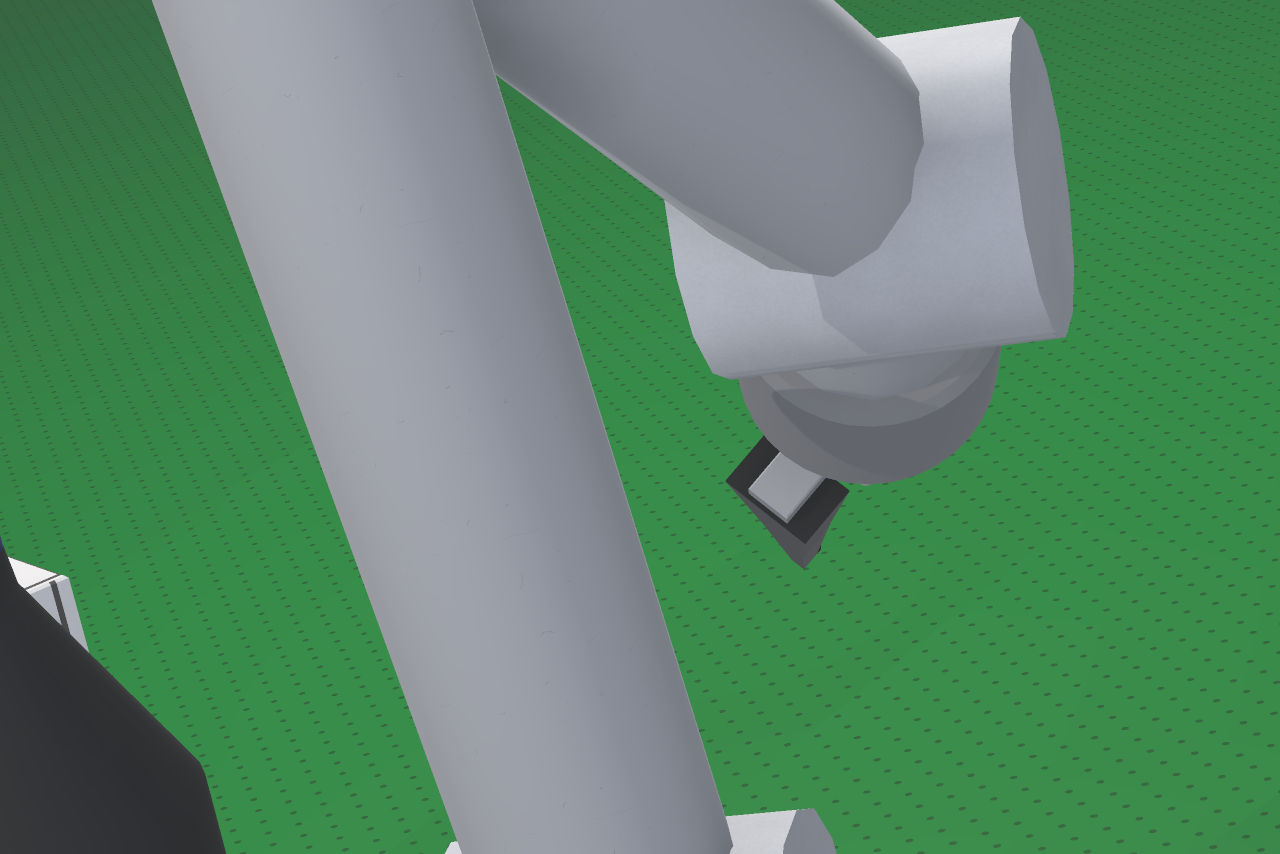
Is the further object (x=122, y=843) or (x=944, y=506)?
(x=944, y=506)

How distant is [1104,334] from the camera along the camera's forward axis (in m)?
1.706

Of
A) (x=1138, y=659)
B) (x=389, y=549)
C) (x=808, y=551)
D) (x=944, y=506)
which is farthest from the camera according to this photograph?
(x=944, y=506)

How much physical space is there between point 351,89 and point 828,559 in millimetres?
828

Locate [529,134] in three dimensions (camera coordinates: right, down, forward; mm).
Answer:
(-70, -184, 2310)

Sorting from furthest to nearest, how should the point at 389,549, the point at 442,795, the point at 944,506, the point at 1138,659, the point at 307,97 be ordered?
the point at 944,506
the point at 1138,659
the point at 442,795
the point at 389,549
the point at 307,97

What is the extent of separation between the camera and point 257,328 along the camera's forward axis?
2.013m

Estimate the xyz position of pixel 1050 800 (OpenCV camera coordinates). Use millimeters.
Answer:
(140, 127, 1248)

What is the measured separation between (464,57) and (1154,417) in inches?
35.96

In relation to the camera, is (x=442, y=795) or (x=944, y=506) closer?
(x=442, y=795)

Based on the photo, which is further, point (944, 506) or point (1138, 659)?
point (944, 506)

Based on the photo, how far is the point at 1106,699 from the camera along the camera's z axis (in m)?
1.317

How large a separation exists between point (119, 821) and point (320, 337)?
4.65 inches

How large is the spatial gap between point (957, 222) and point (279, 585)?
80.2 cm

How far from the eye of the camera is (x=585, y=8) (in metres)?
0.752

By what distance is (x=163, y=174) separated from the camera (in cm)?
241.3

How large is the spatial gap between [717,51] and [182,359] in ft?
4.037

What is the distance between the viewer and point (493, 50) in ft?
2.504

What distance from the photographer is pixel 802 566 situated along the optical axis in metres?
1.139

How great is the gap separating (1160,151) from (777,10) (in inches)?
47.55

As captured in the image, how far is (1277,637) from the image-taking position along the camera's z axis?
1338 mm

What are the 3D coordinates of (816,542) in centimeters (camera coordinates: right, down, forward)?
(5.3, 3.5, 110.5)

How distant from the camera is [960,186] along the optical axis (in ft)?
2.792
